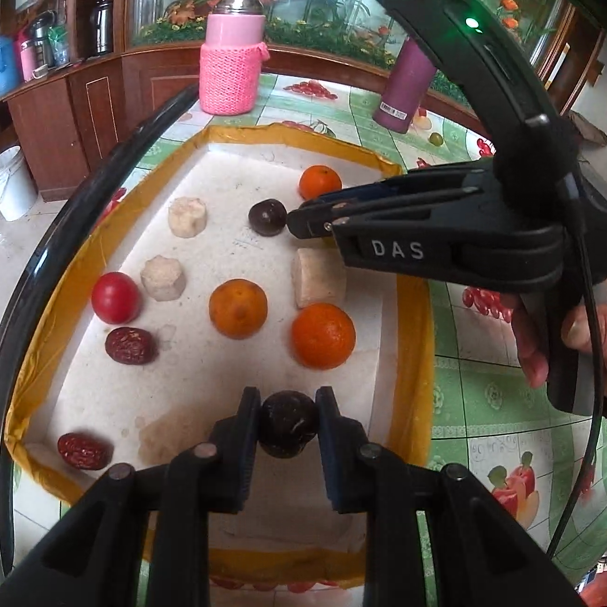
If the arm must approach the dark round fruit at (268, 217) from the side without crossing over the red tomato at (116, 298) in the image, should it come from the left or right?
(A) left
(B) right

B

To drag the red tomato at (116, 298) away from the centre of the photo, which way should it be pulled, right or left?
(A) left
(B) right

A

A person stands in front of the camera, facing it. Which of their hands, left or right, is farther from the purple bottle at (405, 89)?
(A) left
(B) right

B

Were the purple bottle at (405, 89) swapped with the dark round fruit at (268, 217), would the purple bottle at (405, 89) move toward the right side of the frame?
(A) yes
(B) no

B

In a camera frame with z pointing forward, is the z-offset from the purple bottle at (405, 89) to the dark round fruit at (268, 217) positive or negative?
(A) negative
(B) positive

A

